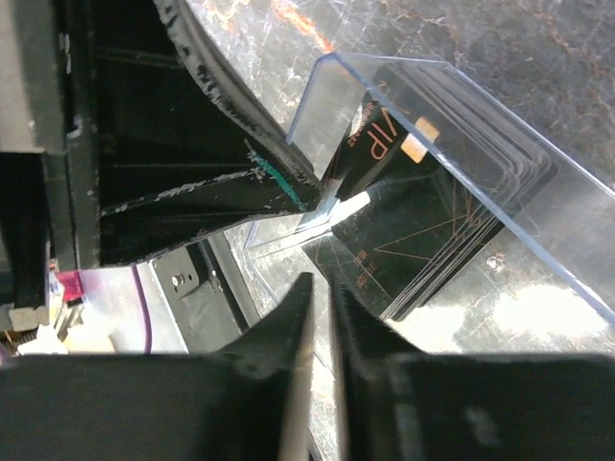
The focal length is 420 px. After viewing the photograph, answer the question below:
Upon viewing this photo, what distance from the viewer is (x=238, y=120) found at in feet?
0.348

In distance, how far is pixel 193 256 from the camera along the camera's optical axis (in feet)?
1.133

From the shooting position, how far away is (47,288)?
0.097 m

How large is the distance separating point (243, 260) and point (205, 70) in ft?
0.741

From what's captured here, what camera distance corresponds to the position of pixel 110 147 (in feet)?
0.337

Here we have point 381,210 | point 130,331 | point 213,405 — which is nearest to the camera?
point 213,405

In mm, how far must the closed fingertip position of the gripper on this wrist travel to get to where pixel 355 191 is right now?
35

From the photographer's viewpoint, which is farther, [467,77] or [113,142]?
[467,77]

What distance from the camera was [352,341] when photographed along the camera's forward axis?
8.4 cm

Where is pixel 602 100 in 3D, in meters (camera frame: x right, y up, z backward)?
(0.089, 0.039, -0.120)

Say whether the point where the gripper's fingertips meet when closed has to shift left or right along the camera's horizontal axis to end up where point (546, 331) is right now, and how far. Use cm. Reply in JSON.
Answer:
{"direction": "right", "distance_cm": 8.4}

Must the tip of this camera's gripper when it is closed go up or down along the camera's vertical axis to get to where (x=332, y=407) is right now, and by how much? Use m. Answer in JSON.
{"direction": "down", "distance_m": 0.097}

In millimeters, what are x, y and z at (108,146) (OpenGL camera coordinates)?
(-48, 20, -102)

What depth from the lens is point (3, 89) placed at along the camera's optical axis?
6.3 centimetres

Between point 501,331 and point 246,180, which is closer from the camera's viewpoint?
point 246,180

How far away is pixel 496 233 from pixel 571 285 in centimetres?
3.1

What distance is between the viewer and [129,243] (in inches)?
4.79

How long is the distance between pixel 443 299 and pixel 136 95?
0.145m

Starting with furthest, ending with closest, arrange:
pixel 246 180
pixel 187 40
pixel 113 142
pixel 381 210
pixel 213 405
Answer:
pixel 381 210 → pixel 246 180 → pixel 113 142 → pixel 187 40 → pixel 213 405

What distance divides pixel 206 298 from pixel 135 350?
0.894ft

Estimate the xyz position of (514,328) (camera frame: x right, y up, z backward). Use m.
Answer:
(0.082, -0.039, -0.160)

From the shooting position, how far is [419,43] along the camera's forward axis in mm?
160

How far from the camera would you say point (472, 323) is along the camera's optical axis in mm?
173

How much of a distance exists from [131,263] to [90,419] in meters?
0.096

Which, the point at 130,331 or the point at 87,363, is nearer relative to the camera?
the point at 87,363

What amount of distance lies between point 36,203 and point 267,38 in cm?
16.3

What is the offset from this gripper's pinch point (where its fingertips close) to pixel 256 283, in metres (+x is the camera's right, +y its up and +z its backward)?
(-0.042, -0.020, -0.150)
